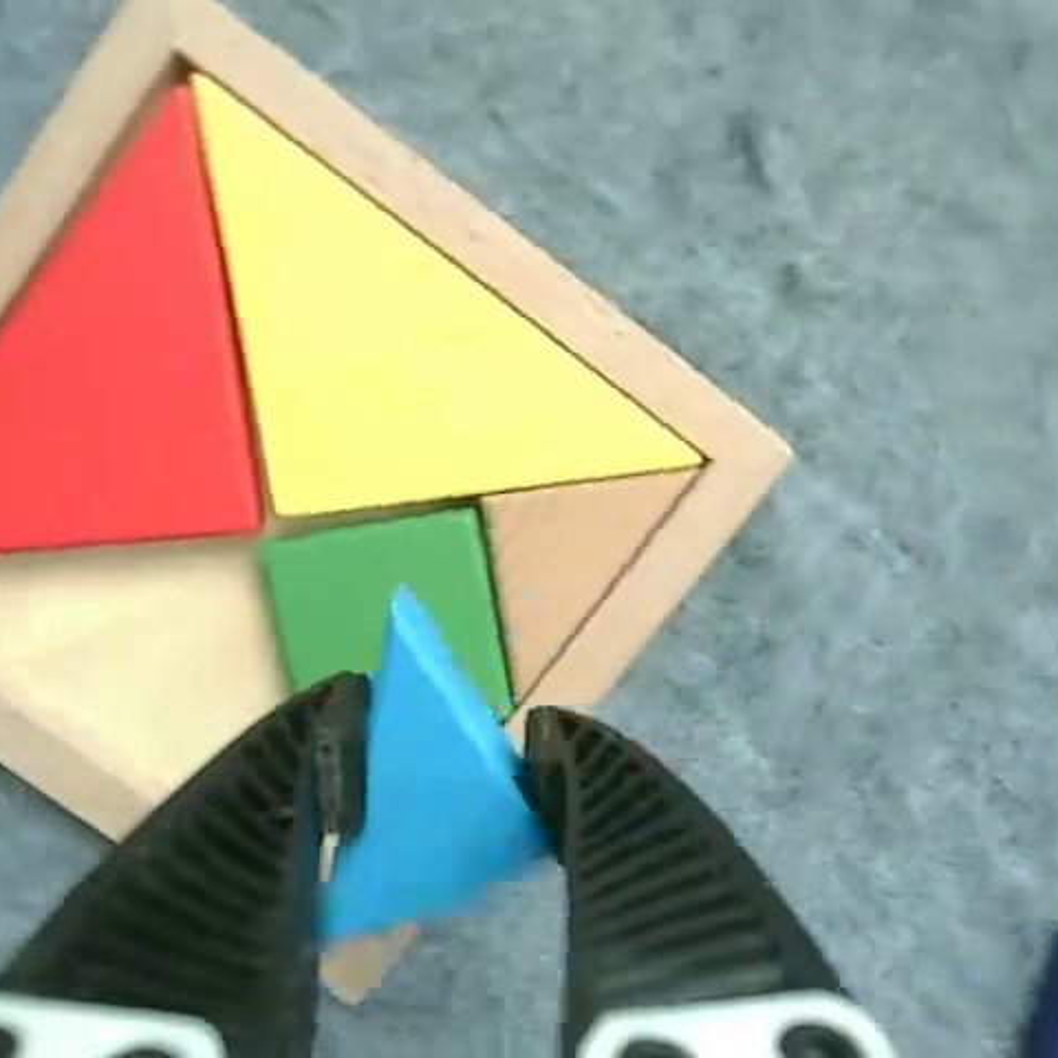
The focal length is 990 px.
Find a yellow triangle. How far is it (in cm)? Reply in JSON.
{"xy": [384, 355], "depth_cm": 15.3}
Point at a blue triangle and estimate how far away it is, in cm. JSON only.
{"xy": [422, 796], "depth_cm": 12.0}
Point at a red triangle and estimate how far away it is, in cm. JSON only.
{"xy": [102, 397], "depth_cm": 15.4}
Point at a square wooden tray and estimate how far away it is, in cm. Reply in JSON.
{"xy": [713, 424], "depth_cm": 15.7}
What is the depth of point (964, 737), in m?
0.173
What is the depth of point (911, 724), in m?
0.172
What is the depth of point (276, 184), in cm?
15.0
